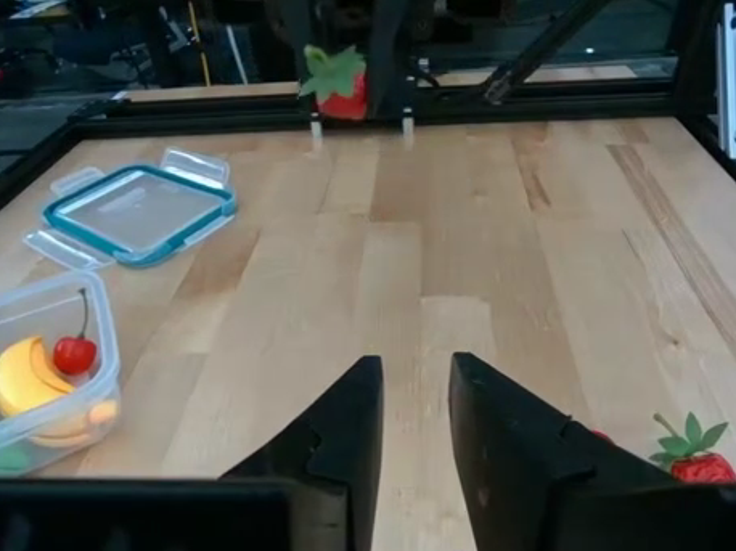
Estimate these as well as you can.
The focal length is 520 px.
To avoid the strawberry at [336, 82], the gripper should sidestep right.
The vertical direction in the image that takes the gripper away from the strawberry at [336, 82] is down.
